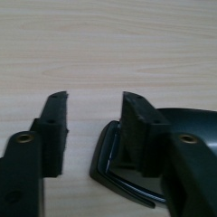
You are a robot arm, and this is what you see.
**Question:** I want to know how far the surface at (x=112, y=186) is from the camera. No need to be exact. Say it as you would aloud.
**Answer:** One hundred thirty-eight millimetres.

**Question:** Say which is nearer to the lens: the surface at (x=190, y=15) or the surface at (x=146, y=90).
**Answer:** The surface at (x=146, y=90).

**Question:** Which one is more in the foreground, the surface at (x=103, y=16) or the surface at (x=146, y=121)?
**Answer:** The surface at (x=146, y=121).

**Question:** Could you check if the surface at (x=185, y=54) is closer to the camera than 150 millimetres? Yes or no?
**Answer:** No.

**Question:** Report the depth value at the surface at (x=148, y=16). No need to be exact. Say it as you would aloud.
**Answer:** Two hundred eighty-one millimetres.

